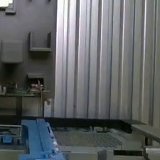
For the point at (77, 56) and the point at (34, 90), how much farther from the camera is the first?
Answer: 96 millimetres
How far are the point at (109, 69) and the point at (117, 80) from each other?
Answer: 24 millimetres
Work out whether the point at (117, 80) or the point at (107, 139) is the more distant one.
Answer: the point at (117, 80)
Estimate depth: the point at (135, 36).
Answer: 524 millimetres
